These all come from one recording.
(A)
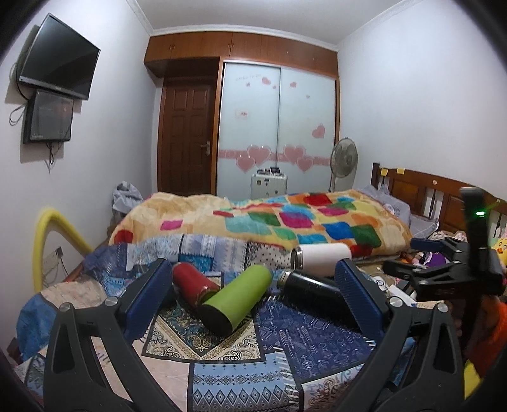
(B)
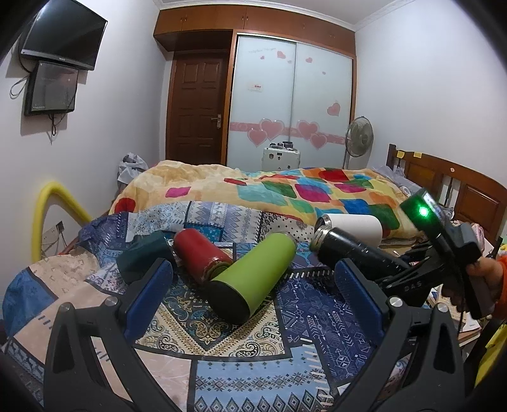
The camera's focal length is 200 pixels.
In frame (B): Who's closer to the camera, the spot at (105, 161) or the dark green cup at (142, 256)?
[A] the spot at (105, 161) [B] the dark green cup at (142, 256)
[B]

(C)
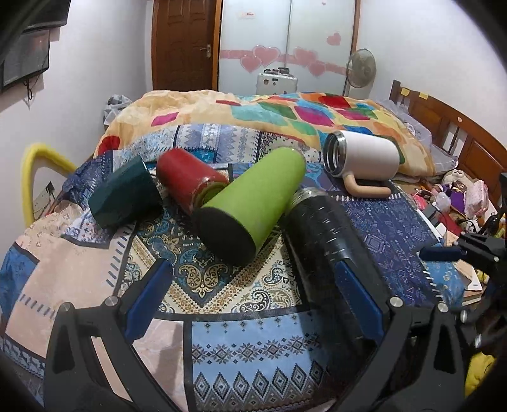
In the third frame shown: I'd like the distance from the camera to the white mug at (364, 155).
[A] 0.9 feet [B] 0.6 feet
[A]

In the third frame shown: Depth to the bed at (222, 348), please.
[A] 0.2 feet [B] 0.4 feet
[B]

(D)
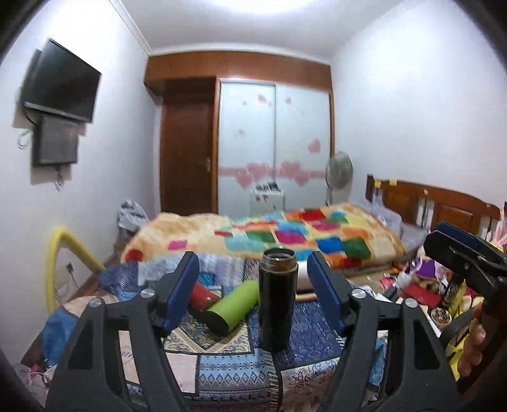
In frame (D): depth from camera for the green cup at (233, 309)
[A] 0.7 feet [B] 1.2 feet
[B]

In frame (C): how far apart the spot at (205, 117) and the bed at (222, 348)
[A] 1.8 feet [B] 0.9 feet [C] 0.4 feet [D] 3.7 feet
[A]

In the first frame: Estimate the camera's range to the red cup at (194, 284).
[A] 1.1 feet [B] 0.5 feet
[A]

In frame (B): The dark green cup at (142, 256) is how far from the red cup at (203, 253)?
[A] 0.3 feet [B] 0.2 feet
[A]

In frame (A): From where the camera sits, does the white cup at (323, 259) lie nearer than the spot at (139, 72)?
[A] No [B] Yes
[B]

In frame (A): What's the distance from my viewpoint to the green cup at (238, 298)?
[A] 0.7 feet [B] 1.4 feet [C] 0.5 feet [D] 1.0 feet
[D]

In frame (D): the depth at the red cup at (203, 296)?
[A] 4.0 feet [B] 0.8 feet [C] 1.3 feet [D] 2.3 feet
[C]

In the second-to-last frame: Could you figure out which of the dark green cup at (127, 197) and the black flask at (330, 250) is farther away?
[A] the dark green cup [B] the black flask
[A]

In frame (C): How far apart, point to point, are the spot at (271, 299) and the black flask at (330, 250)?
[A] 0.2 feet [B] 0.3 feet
[A]

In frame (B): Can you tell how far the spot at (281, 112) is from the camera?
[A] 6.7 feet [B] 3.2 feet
[A]

